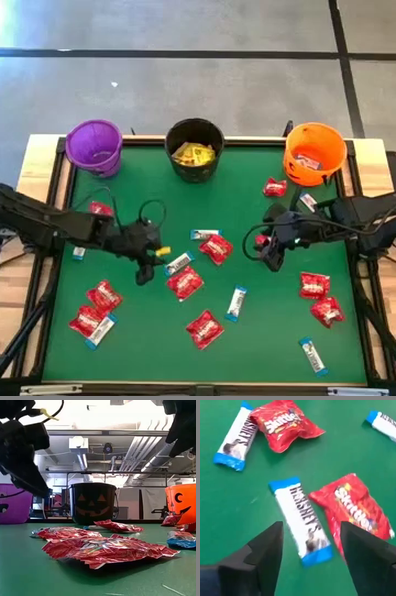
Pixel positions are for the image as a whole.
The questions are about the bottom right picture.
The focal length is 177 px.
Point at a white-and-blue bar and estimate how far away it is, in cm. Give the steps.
Pixel: (301, 520)
Endpoints: (285, 480), (320, 562)
Size in the image = sqrt((320 - 285)^2 + (562 - 480)^2) = 89 px
Real size: about 9.3 cm
Depth = focal length * real size / size in the image = 177 * 9.3 / 89 = 18.5 cm
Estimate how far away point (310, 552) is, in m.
0.172
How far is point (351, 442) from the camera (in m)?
0.239
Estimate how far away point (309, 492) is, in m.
0.199
